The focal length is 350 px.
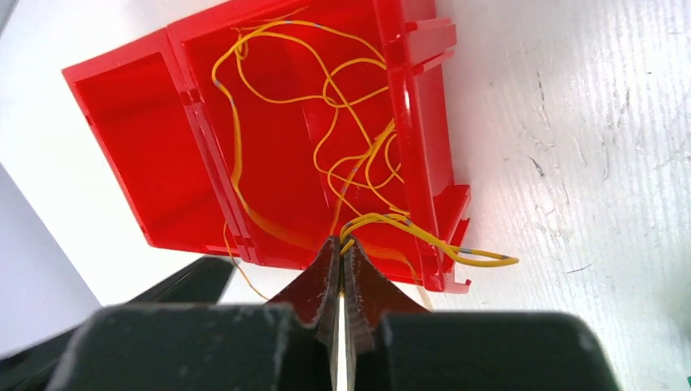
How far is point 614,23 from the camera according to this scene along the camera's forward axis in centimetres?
15.3

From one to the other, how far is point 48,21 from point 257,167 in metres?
0.321

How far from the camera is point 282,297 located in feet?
0.268

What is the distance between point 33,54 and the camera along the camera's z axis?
1.298ft

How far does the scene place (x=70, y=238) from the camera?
596mm

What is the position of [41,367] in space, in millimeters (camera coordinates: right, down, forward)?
(-114, 66, 133)

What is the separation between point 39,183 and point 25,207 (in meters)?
0.167

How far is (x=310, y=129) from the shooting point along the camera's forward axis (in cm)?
25.0

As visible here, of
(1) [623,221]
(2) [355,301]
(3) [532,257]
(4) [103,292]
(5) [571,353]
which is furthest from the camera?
(4) [103,292]

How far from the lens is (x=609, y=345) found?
0.715ft

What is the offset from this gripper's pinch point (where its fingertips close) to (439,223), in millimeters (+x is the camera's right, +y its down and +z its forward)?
(54, -3, 37)

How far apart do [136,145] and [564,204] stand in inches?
11.05

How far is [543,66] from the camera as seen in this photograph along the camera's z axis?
17.2 centimetres

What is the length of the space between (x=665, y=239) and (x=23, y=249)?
0.901m

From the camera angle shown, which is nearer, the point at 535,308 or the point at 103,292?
the point at 535,308

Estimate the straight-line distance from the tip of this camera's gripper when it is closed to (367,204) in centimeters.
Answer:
10.6

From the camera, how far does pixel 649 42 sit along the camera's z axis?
0.494 feet

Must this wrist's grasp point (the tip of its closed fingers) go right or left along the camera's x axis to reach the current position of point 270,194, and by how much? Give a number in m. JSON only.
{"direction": "left", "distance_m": 0.045}

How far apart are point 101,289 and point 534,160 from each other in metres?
0.727

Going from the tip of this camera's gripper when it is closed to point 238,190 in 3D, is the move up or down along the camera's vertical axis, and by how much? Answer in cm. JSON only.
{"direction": "up", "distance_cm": 2.1}

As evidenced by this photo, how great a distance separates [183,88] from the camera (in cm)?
18.6

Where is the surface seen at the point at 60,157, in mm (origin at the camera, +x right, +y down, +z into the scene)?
(-380, -51, 474)

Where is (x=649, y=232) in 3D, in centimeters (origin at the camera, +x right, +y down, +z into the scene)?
(16.3, 2.0, 18.1)

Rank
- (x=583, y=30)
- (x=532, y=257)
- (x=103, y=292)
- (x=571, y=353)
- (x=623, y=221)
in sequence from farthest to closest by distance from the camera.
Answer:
(x=103, y=292)
(x=532, y=257)
(x=623, y=221)
(x=583, y=30)
(x=571, y=353)

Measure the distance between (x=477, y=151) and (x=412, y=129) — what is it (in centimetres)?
8.1

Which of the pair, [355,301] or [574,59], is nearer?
[355,301]

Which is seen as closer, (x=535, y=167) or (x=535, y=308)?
(x=535, y=167)
